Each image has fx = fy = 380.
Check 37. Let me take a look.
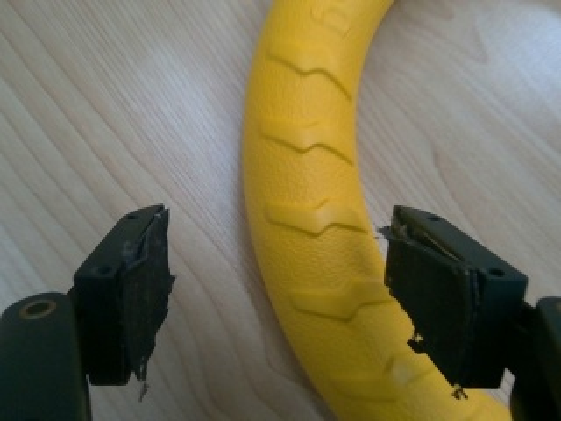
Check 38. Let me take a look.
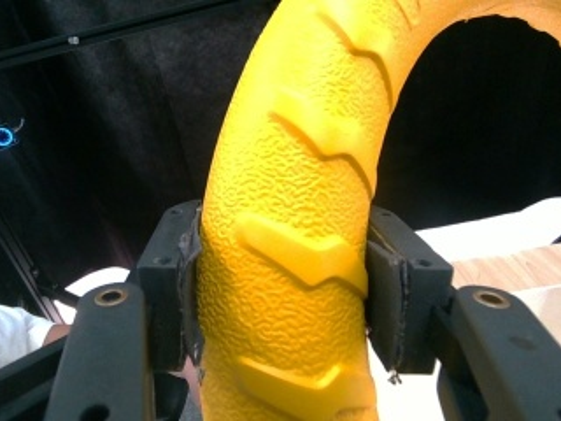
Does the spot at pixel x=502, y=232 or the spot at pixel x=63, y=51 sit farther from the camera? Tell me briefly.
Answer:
That would be the spot at pixel x=502, y=232.
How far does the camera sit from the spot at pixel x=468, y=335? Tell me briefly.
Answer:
I'd estimate 65 mm.
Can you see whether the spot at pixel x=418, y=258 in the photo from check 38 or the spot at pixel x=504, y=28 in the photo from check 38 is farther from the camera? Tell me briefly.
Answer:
The spot at pixel x=504, y=28 in the photo from check 38 is further.
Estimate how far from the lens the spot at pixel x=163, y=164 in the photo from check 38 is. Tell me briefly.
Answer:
It's roughly 1184 mm from the lens.
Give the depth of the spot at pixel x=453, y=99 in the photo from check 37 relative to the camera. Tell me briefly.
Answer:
I'd estimate 175 mm.
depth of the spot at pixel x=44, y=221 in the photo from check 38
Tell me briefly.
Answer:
The spot at pixel x=44, y=221 in the photo from check 38 sits about 1264 mm away.
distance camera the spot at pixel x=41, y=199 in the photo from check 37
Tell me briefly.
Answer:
It's roughly 141 mm from the lens.
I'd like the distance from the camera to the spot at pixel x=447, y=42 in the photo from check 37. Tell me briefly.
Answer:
About 179 mm from the camera.
